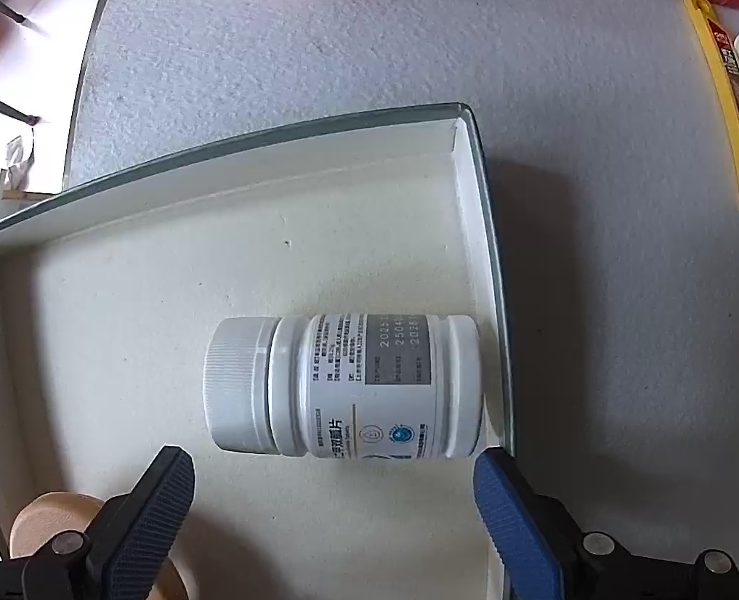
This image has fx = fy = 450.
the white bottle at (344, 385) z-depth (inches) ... 3.9
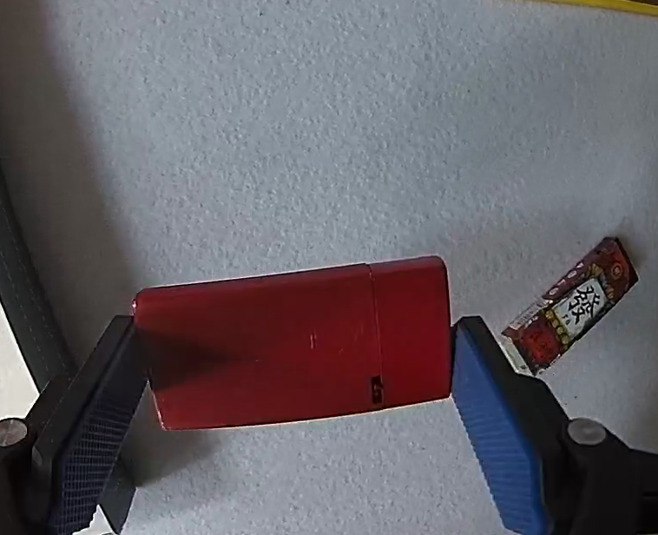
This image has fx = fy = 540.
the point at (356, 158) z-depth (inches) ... 7.6
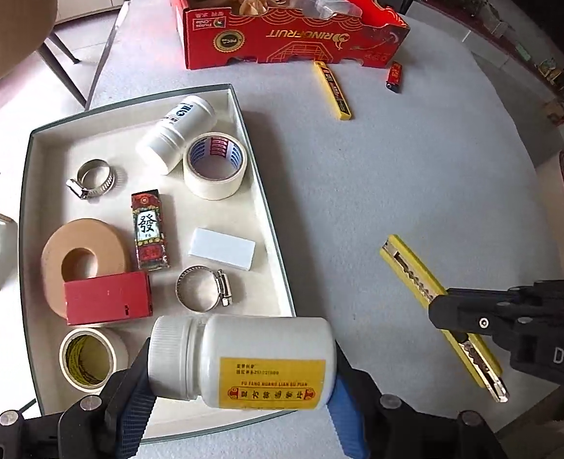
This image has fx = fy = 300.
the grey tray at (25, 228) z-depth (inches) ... 7.0
